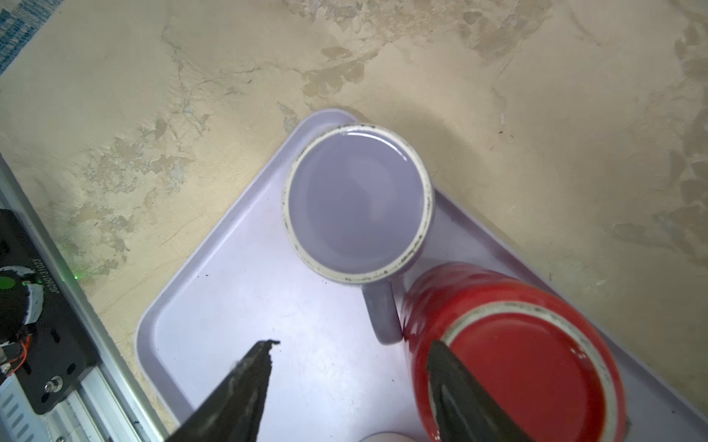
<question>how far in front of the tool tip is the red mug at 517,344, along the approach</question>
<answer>8 mm in the pointing direction.</answer>
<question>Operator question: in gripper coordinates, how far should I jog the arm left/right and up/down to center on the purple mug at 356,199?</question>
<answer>Move the gripper 5 mm right and 40 mm up.</answer>
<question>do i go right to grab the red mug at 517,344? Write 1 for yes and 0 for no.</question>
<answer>1</answer>
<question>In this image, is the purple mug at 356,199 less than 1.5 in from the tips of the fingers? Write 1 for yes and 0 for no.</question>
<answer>0</answer>
